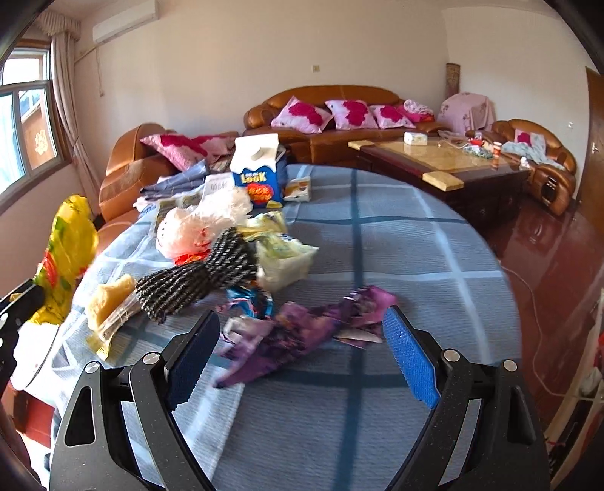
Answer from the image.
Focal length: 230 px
Does the gap between the lens and the point @ (256, 174) exceed 65 cm?
Answer: No.
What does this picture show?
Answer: It shows a living room with brown sofas and a wooden coffee table, seen past a dark gripper reaching over a cloth-covered table that holds bags, packages and bunched fabric.
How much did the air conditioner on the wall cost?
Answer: The photo can't tell us its price.
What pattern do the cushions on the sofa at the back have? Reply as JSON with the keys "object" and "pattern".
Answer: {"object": "sofa cushions", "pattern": "large dark pink shapes on a pale pink background"}
